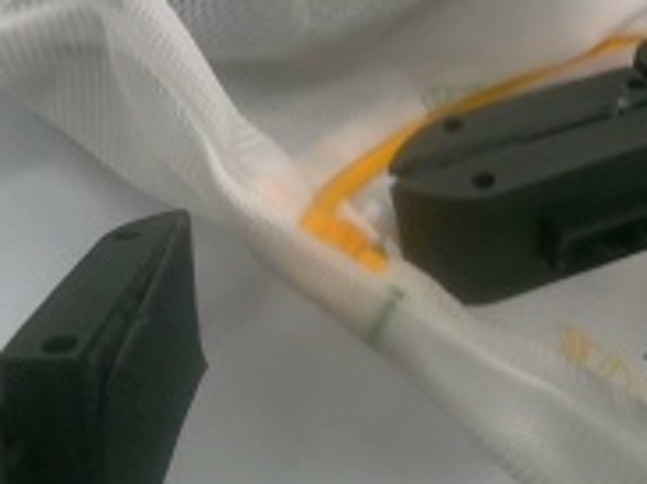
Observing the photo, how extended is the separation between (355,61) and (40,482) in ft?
0.388

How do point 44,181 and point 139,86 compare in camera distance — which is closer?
point 139,86

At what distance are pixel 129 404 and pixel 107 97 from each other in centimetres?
5.6

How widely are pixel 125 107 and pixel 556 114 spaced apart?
0.216ft

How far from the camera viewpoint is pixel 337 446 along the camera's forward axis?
16.8 cm

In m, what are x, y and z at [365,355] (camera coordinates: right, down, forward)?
(0.010, 0.026, 0.178)

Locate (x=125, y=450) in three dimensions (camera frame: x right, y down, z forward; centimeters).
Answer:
(-2.0, 2.1, 7.8)

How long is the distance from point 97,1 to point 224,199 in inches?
1.29

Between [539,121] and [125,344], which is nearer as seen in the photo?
[125,344]

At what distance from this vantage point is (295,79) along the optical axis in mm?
165

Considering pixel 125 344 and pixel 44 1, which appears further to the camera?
pixel 44 1

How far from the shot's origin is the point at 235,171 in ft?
0.338

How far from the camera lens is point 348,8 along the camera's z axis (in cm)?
15.1

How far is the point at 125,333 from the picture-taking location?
79mm

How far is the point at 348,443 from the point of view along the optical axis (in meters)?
0.170

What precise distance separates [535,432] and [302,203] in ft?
0.136

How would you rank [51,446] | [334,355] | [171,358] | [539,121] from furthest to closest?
[334,355], [539,121], [171,358], [51,446]

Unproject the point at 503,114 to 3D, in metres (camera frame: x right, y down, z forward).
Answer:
(0.029, -0.020, 0.121)

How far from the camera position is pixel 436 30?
0.564 ft

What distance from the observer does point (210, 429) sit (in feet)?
0.502

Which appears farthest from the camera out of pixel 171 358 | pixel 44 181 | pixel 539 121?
pixel 44 181

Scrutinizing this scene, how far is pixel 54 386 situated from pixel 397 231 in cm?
6.1

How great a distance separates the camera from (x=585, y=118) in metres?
0.115
